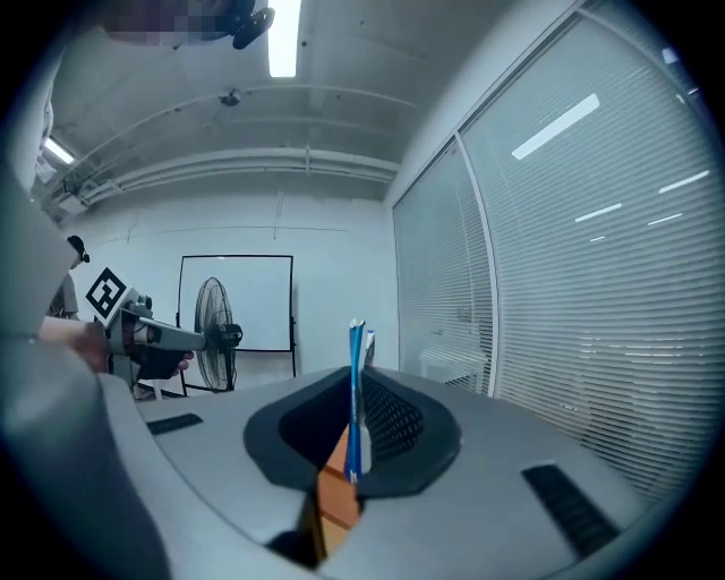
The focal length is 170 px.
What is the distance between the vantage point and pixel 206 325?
0.93 meters

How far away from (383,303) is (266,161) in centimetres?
210.3

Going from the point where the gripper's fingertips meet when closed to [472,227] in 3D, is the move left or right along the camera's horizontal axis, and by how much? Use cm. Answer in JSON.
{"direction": "right", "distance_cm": 68.7}

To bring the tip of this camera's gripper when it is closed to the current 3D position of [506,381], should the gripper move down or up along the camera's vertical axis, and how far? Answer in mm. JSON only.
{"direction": "down", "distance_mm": 424}

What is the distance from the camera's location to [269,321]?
1.51m

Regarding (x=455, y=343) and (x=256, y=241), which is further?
(x=256, y=241)

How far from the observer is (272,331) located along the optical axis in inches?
59.13

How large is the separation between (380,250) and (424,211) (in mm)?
863

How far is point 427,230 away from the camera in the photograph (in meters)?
1.36

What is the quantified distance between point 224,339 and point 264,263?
0.82 m

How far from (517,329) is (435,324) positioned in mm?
652

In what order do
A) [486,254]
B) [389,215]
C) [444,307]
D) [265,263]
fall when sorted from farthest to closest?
[389,215] → [265,263] → [444,307] → [486,254]

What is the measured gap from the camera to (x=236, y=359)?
1608mm

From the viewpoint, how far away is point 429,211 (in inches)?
51.62

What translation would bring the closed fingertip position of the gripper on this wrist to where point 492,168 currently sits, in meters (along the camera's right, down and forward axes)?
(0.734, -0.703, 0.594)

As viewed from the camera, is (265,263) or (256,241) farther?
(256,241)

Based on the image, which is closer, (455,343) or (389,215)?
(455,343)

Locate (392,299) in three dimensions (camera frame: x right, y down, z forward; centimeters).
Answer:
(36.6, 16.2, 195.2)

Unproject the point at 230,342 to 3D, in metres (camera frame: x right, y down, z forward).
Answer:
(-0.887, 0.390, 0.977)

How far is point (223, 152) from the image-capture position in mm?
1248

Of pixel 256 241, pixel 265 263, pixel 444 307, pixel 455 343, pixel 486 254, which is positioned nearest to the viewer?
pixel 486 254

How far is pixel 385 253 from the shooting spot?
2178 mm

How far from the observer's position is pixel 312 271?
1.94 meters

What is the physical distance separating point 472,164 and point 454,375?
1376 millimetres

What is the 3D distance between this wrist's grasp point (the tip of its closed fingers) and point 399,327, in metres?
1.83

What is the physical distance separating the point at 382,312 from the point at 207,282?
1744 millimetres

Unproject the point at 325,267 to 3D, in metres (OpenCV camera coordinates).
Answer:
(-0.411, -0.207, 1.983)
